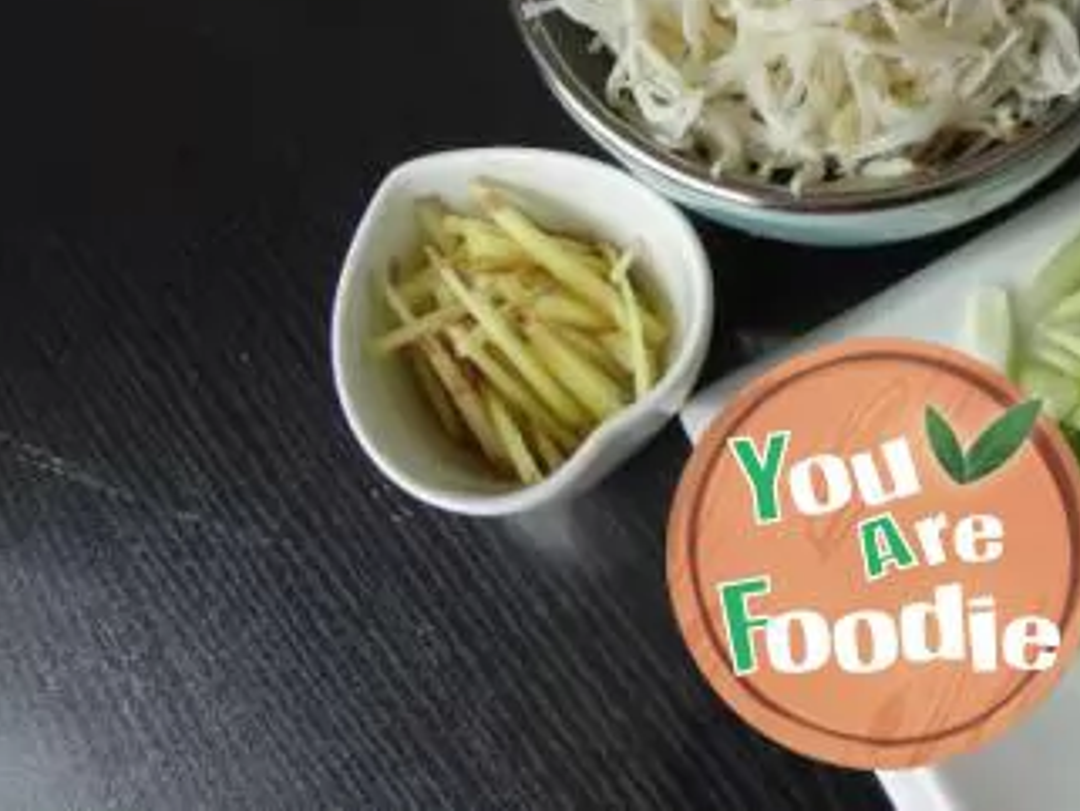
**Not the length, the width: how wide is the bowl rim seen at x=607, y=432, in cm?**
9.9 centimetres

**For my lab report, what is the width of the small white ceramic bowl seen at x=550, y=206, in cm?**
9.9 centimetres

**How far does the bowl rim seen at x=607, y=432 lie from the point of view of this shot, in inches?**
24.1 inches

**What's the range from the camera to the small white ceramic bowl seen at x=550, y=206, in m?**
0.655 metres

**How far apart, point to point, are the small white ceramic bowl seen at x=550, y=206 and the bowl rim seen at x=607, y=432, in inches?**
2.9 inches

